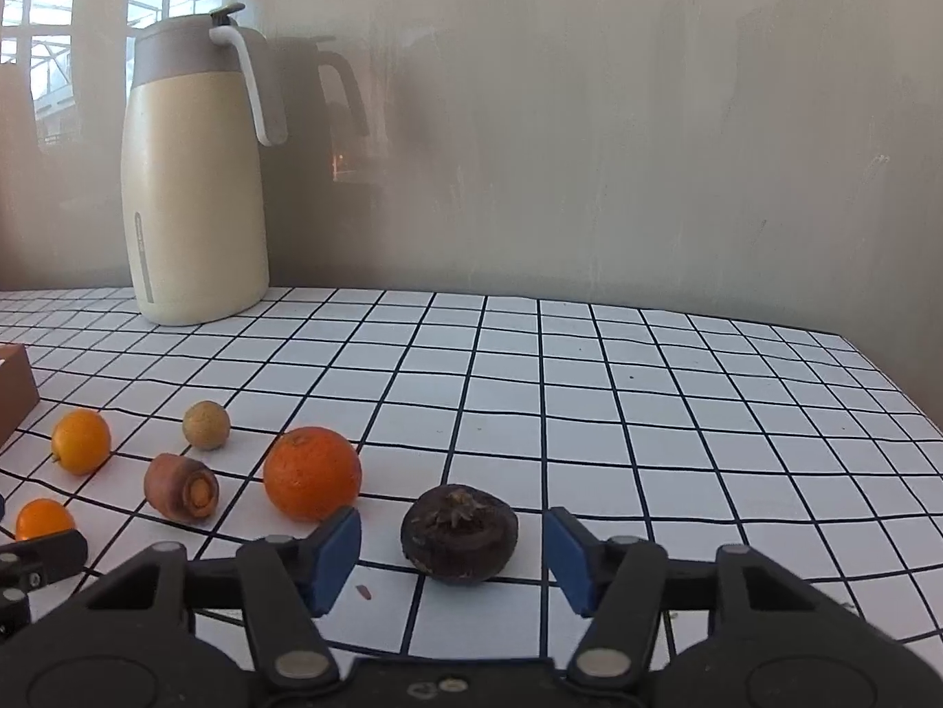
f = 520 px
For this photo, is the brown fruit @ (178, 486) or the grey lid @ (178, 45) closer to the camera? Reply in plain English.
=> Between the brown fruit @ (178, 486) and the grey lid @ (178, 45), the one closer to the camera is the brown fruit.
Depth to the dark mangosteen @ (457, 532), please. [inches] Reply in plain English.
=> The dark mangosteen @ (457, 532) is at a depth of 7.1 in.
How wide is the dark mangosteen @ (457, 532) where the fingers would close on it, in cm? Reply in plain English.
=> The estimated width of the dark mangosteen @ (457, 532) is 4.3 cm.
